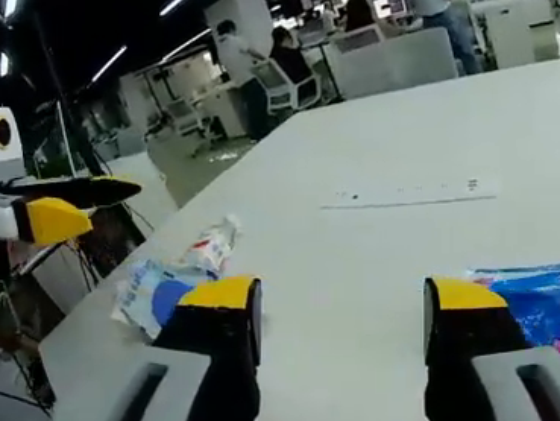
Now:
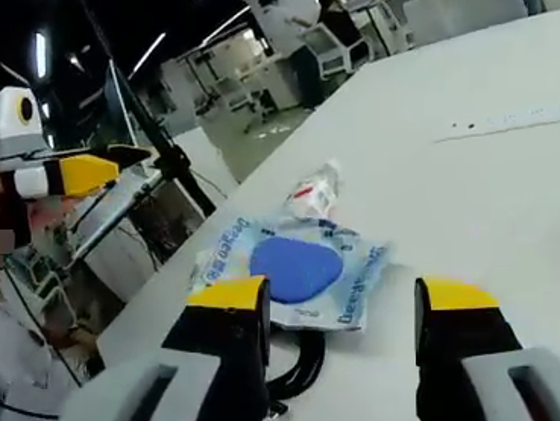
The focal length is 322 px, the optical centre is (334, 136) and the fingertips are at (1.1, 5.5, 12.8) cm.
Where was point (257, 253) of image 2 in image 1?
[158, 291]
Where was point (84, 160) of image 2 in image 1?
[51, 205]
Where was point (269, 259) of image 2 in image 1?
[165, 297]
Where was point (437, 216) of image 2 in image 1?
[302, 280]
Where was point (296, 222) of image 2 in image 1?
[190, 270]
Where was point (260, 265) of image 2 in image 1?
[159, 302]
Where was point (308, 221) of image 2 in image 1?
[199, 270]
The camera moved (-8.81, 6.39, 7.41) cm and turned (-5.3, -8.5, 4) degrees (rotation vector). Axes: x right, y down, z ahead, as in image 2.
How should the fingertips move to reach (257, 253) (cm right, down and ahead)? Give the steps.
In image 1: (158, 291)
Lens distortion: too large to triangulate
Depth ≈ 34.3 cm
Right of the camera ≈ -8.9 cm
Down from the camera ≈ 13.3 cm
From the fingertips = (right, down, depth) - fingertips = (-8.9, 13.3, 34.3) - (1.1, 5.5, 12.8) = (-10.0, 7.8, 21.5) cm
Between the fingers? no
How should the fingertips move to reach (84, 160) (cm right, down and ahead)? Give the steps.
In image 1: (51, 205)
Lens distortion: too large to triangulate
Depth ≈ 17.0 cm
Right of the camera ≈ -17.2 cm
Down from the camera ≈ 1.6 cm
From the fingertips = (right, down, depth) - fingertips = (-17.2, 1.6, 17.0) - (1.1, 5.5, 12.8) = (-18.3, -3.9, 4.2) cm
Between the fingers? no
